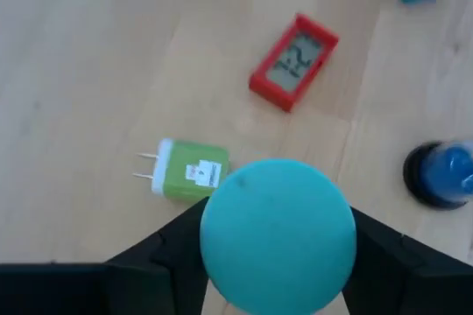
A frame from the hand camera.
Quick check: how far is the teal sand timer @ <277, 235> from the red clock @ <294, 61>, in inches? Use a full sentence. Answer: The actual distance between the teal sand timer @ <277, 235> and the red clock @ <294, 61> is close to 6 inches.
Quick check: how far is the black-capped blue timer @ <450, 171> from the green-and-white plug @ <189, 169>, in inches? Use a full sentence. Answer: The actual distance between the black-capped blue timer @ <450, 171> and the green-and-white plug @ <189, 169> is close to 6 inches.
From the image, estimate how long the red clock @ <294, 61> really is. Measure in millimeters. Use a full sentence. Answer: The overall length of the red clock @ <294, 61> works out to 64 millimeters.
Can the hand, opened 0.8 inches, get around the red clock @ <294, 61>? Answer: no
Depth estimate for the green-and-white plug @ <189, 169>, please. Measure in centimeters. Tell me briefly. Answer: The green-and-white plug @ <189, 169> sits 15 centimeters from the camera.
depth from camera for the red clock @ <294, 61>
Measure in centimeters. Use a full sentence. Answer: From the lens, the red clock @ <294, 61> is about 19 centimeters away.
